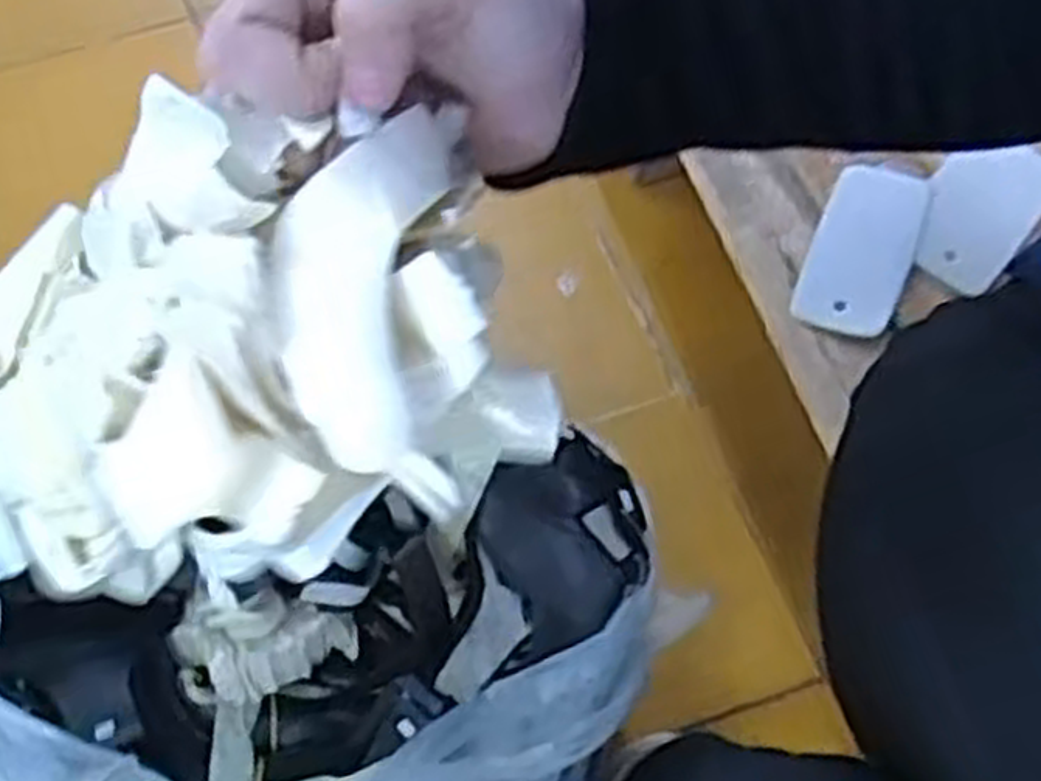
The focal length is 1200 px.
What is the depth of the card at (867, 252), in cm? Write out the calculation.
Edges: (894, 169), (830, 334)
Physical span ~ 9.8 cm
Apparent span = sqrt((894 - 830)**2 + (334 - 169)**2) = 177 px
Distance from the camera = focal length * physical span / apparent span = 1200 * 9.8 / 177 = 66.4 cm
